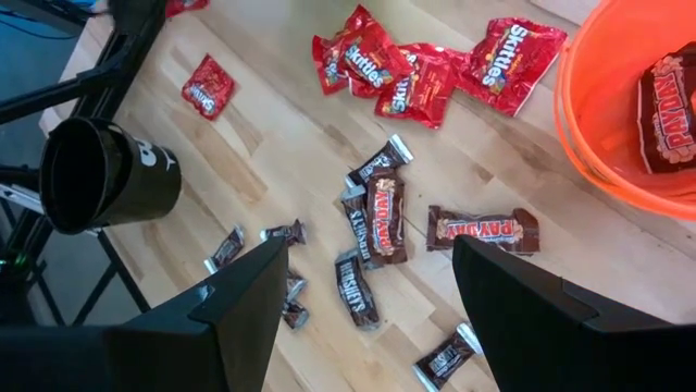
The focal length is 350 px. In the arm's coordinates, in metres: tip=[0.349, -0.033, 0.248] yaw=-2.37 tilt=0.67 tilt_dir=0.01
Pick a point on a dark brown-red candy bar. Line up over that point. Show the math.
Dark brown-red candy bar: pixel (506, 230)
Spot straight below the gripper: (491, 234)
Offset right in the image ≈ 0.015 m
Offset up in the image ≈ 0.004 m
Image right, in the arm's axes = (cos(yaw), sin(yaw)) = (cos(-2.37), sin(-2.37)) = (-0.717, -0.697)
Image up, in the arm's axes = (-sin(yaw), cos(yaw)) = (0.697, -0.717)
Move = offset right · image right + offset up · image up = 0.015 · (-0.717, -0.697) + 0.004 · (0.697, -0.717) = (-0.008, -0.013) m
Goal = tip + move = (0.349, -0.033) + (-0.008, -0.013) = (0.341, -0.046) m
Distance to move = √((-0.008)² + (-0.013)²) = 0.015 m
Already lined up (within 0.02 m)? 0.015 < 0.02, so yes
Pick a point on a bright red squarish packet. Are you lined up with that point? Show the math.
Bright red squarish packet: pixel (506, 65)
Spot straight below the gripper: (491, 234)
Offset right in the image ≈ 0.019 m
Offset up in the image ≈ 0.150 m
Image right, in the arm's axes = (cos(yaw), sin(yaw)) = (cos(-2.37), sin(-2.37)) = (-0.717, -0.697)
Image up, in the arm's axes = (-sin(yaw), cos(yaw)) = (0.697, -0.717)
Move = offset right · image right + offset up · image up = 0.019 · (-0.717, -0.697) + 0.150 · (0.697, -0.717) = (0.091, -0.121) m
Goal = tip + move = (0.349, -0.033) + (0.091, -0.121) = (0.440, -0.154) m
Distance to move = √(0.091² + (-0.121)²) = 0.151 m
Lined up (within 0.02 m)? 0.151 ≥ 0.02, so no
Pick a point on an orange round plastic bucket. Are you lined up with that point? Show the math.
Orange round plastic bucket: pixel (634, 31)
Spot straight below the gripper: (491, 234)
Offset right in the image ≈ 0.102 m
Offset up in the image ≈ 0.138 m
Image right, in the arm's axes = (cos(yaw), sin(yaw)) = (cos(-2.37), sin(-2.37)) = (-0.717, -0.697)
Image up, in the arm's axes = (-sin(yaw), cos(yaw)) = (0.697, -0.717)
Move = offset right · image right + offset up · image up = 0.102 · (-0.717, -0.697) + 0.138 · (0.697, -0.717) = (0.023, -0.170) m
Goal = tip + move = (0.349, -0.033) + (0.023, -0.170) = (0.372, -0.203) m
Distance to move = √(0.023² + (-0.170)²) = 0.172 m
Lined up (within 0.02 m)? 0.172 ≥ 0.02, so no
